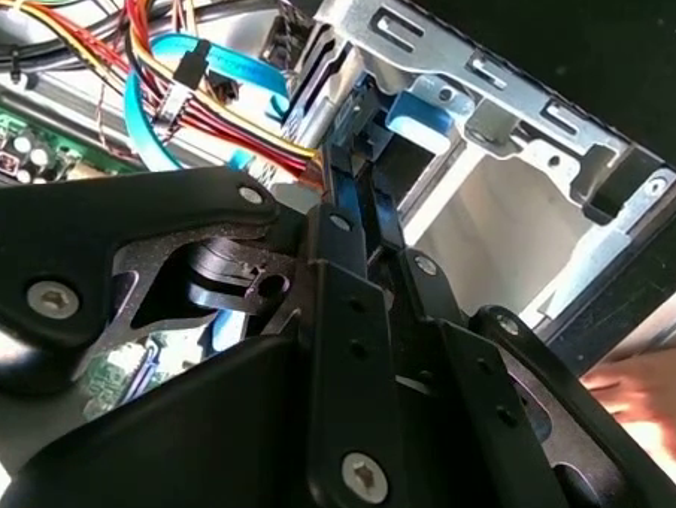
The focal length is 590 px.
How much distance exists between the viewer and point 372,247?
0.14 metres

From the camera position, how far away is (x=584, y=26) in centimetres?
12.5

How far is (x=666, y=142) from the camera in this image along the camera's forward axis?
0.14m

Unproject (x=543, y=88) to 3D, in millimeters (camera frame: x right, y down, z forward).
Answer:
(46, -37, 134)

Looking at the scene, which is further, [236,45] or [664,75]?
[236,45]

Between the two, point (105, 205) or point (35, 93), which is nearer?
point (105, 205)

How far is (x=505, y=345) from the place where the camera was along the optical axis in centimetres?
11.8

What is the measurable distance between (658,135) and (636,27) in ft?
0.09

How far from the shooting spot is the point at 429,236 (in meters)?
0.30

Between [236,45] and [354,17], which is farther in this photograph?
[236,45]

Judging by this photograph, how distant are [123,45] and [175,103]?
0.08 m

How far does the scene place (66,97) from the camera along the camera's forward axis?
0.959 feet

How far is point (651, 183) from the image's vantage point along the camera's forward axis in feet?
0.50

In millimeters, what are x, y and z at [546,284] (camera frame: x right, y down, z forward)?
(61, 9, 176)

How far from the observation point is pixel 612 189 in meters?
0.15

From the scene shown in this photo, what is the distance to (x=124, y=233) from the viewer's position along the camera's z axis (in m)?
0.09

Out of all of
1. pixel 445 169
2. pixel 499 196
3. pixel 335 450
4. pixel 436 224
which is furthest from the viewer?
pixel 436 224

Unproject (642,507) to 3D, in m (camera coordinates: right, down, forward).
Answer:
(0.044, 0.037, 0.090)

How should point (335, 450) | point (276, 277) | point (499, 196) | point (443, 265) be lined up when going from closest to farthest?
point (335, 450) < point (276, 277) < point (499, 196) < point (443, 265)

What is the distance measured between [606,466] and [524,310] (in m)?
0.08

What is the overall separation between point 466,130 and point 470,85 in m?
0.02

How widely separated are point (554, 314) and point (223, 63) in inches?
4.92

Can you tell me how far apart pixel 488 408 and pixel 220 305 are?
5.2 centimetres
